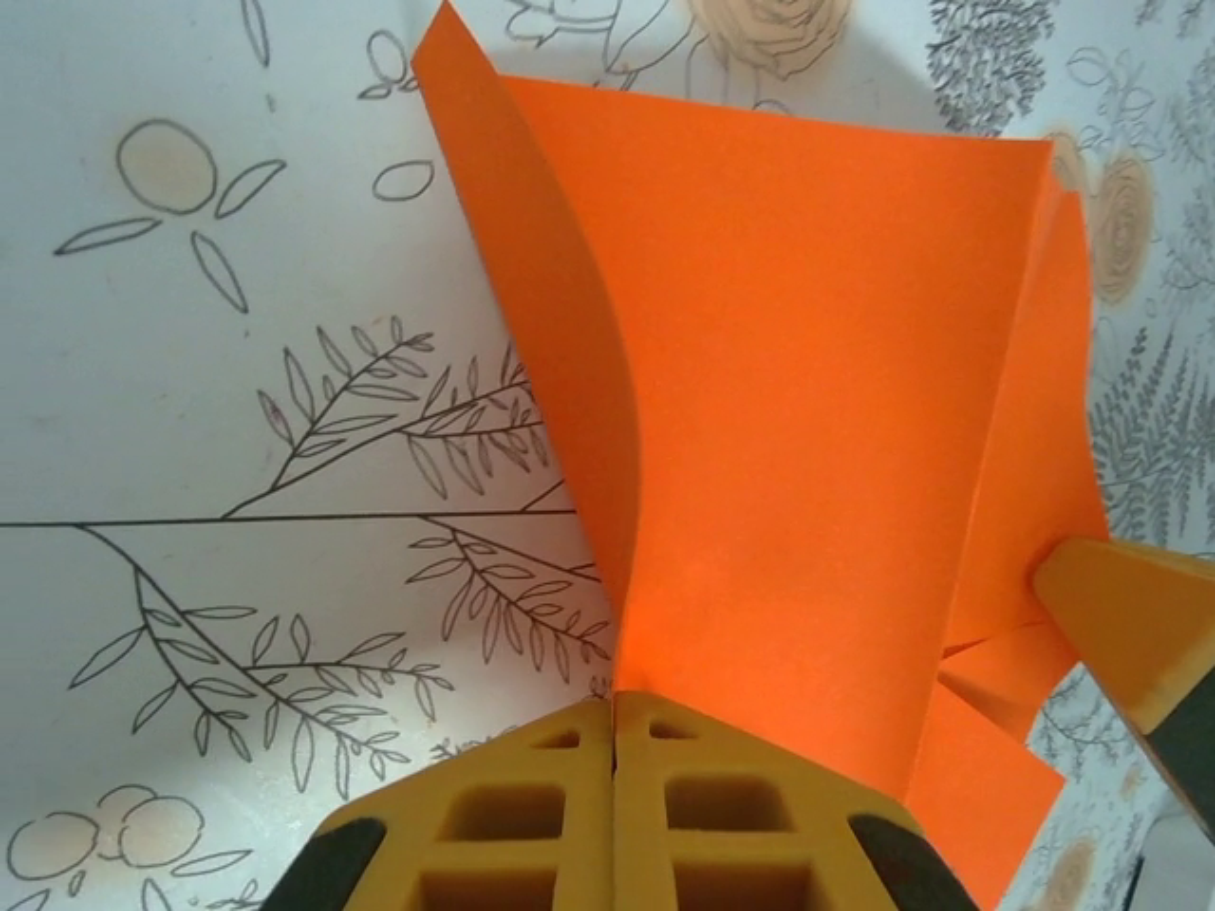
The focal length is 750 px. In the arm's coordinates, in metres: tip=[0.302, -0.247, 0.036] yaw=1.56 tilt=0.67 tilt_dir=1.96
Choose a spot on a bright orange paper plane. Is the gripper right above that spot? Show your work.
Bright orange paper plane: at (803, 336)
Where the gripper would land: (511, 657)
Offset right in the picture ≈ 0.053 m
Offset up in the picture ≈ 0.047 m
Picture right, in the arm's axes = (cos(yaw), sin(yaw)) = (cos(1.56), sin(1.56)) = (0.011, 1.000)
Picture up, in the arm's axes = (-sin(yaw), cos(yaw)) = (-1.000, 0.011)
Move = offset right · picture right + offset up · picture up = 0.053 · (0.011, 1.000) + 0.047 · (-1.000, 0.011) = (-0.046, 0.054) m
New position = tip + move = (0.302, -0.247) + (-0.046, 0.054) = (0.256, -0.193) m
Length of the move = √((-0.046)² + 0.054²) = 0.071 m
Lined up (within 0.02 m)? 0.071 ≥ 0.02, so no
